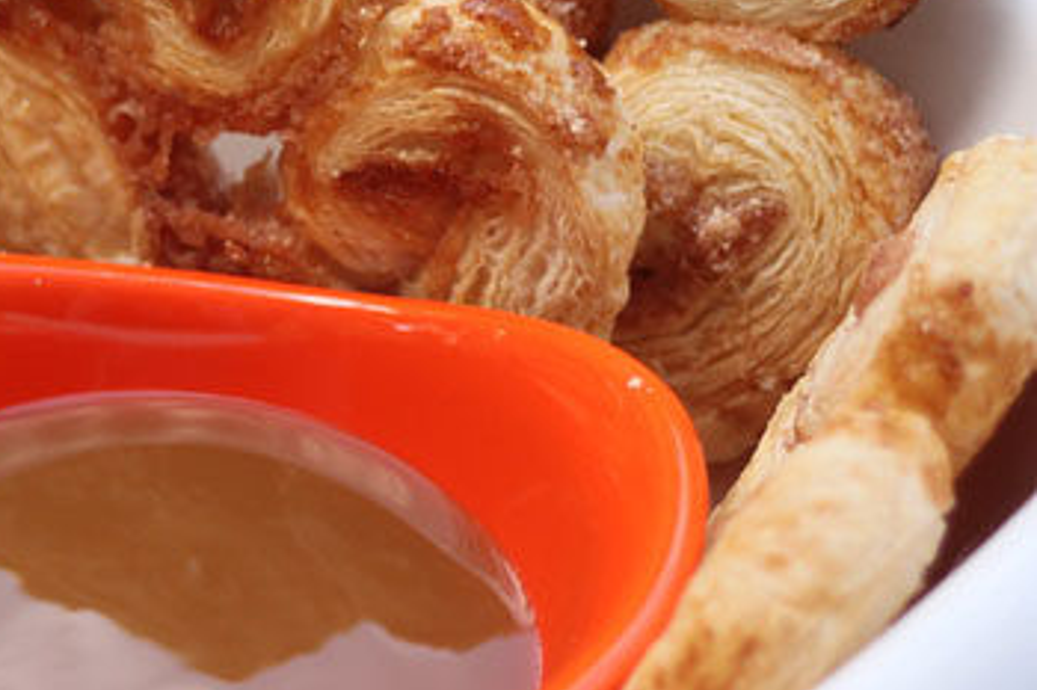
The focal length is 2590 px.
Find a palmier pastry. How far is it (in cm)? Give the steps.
Pixel: (754, 208)
Endpoints: (718, 460), (780, 34)
Size in pixels = √((780 − 718)² + (460 − 34)²) = 430 px
True size ≈ 3.6 cm
Depth = focal length × true size / size in pixels = 2590 × 3.6 / 430 = 21.7 cm
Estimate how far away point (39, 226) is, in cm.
23.0
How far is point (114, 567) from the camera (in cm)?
20.2
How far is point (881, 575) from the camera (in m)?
0.17
